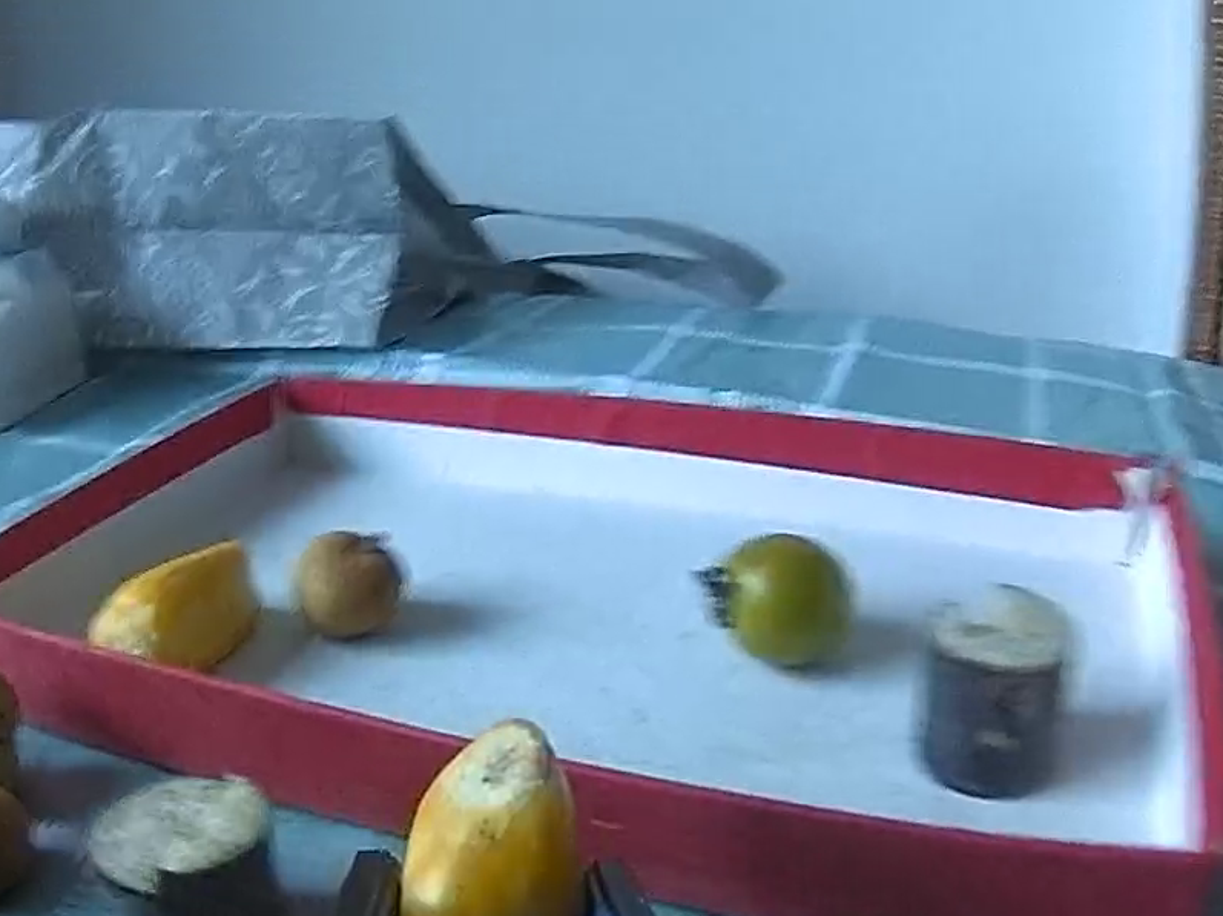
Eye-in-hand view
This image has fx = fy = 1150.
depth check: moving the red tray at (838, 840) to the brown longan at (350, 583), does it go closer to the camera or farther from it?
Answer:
Farther.
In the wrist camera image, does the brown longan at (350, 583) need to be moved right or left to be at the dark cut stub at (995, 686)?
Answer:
Right.
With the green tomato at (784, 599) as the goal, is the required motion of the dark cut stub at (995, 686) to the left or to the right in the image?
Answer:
Left.
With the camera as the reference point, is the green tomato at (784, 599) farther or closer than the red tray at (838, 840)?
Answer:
Farther.
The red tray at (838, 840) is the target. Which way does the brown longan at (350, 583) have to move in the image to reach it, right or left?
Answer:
Right.
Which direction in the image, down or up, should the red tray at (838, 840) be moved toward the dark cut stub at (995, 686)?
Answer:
Up.
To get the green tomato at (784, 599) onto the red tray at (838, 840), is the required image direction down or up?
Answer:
Down.
